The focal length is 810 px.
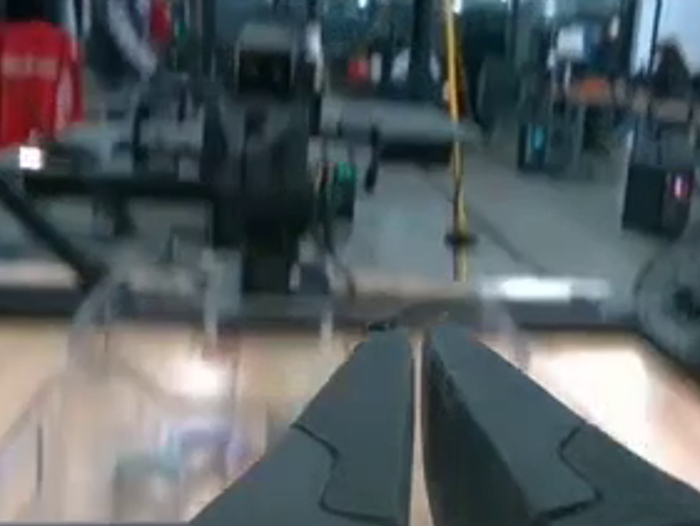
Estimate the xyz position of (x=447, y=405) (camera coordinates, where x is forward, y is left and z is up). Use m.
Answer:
(0.087, -0.010, -0.015)

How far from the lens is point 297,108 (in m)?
0.59

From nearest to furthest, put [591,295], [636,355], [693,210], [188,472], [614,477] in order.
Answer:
[614,477] < [188,472] < [636,355] < [591,295] < [693,210]

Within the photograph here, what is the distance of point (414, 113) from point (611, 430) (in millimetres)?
891

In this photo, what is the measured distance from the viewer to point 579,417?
0.254ft

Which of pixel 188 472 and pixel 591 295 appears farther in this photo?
pixel 591 295

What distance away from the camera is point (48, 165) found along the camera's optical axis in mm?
1151

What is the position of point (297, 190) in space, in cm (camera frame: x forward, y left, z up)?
(58.6, 3.8, 5.3)

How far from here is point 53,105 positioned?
320.2 cm

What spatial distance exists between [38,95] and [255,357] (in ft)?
9.39

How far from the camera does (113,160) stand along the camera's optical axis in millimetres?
1222

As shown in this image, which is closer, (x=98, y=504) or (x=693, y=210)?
(x=98, y=504)

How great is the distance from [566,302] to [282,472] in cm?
80.7

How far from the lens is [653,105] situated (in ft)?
15.28

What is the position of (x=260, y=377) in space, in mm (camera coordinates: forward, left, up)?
(660, 73, -92)

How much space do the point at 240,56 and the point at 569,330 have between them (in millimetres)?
427

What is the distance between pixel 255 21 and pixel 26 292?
0.35 meters

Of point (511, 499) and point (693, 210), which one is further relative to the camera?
point (693, 210)

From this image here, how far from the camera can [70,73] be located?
3.23 m

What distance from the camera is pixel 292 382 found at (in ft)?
2.14

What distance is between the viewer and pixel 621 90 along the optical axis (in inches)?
186.64

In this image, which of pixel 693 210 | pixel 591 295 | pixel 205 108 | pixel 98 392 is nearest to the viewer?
pixel 98 392
